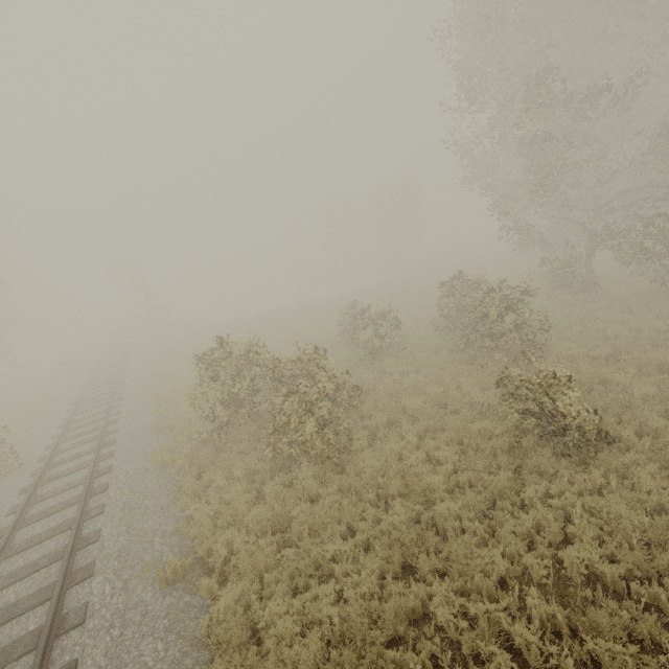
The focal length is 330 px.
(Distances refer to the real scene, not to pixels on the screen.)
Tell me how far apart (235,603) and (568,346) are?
13120mm

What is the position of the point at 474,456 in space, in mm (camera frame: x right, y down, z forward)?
(3311, 2890, 7938)

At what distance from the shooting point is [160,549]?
279 inches

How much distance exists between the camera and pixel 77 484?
32.0 feet

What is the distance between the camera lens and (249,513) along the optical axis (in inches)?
293

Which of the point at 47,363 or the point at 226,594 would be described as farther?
the point at 47,363

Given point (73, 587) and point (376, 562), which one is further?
point (73, 587)

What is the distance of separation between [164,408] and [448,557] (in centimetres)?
1273

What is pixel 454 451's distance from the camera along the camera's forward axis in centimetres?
843

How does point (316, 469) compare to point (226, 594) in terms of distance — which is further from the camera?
point (316, 469)

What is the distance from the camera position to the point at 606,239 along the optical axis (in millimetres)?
16312

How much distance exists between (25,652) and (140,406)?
10884 mm

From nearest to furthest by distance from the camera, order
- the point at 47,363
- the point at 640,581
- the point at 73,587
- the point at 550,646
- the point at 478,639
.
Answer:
the point at 550,646
the point at 478,639
the point at 640,581
the point at 73,587
the point at 47,363

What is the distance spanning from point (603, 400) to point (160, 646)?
36.5 ft

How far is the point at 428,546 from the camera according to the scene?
622cm

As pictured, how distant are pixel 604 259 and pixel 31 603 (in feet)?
106

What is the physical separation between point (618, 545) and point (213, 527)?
767 centimetres

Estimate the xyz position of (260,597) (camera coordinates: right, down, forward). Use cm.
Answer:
(-136, 486, 619)

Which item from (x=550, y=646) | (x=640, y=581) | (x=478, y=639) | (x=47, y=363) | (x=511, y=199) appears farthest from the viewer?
(x=47, y=363)
